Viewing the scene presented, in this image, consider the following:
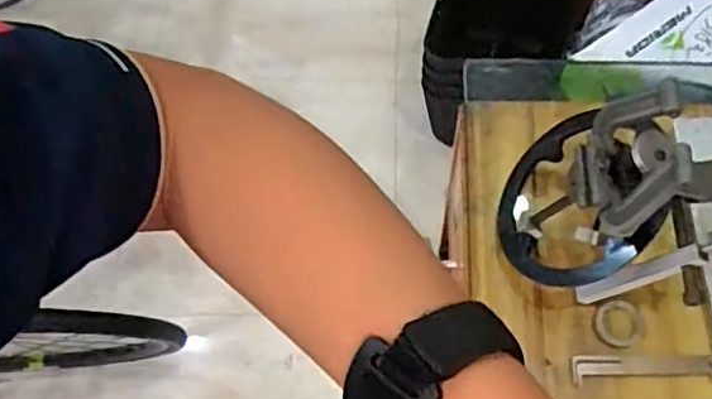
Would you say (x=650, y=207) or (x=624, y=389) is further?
(x=624, y=389)

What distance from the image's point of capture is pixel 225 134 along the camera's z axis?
31.6 cm

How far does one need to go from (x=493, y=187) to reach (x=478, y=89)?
0.15 metres

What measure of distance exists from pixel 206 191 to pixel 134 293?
1.33m

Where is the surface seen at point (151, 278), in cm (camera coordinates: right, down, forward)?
(-43.3, 16.8, 154.6)

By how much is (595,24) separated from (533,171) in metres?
0.74

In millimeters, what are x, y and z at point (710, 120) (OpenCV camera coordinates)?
(384, -86, 761)

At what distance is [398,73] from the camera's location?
75.09 inches

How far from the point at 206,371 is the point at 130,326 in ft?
1.61

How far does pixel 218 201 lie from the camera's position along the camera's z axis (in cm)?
31.2

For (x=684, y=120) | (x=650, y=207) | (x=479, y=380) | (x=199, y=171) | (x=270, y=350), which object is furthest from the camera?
(x=270, y=350)

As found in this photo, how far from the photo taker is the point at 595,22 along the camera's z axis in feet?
4.50

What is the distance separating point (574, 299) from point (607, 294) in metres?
0.04

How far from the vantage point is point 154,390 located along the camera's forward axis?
4.801ft

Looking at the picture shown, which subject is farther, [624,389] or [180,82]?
[624,389]

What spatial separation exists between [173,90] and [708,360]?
55.6 centimetres

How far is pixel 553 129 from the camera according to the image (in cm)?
73.1

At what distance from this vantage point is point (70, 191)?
0.29m

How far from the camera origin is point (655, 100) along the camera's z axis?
56.5 cm

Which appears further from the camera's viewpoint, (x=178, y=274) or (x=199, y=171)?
(x=178, y=274)

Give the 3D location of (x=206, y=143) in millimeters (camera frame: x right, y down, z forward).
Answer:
(-64, -24, 312)

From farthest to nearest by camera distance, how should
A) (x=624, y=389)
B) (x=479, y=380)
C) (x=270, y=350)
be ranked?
(x=270, y=350), (x=624, y=389), (x=479, y=380)

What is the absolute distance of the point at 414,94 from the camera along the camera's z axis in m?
1.70
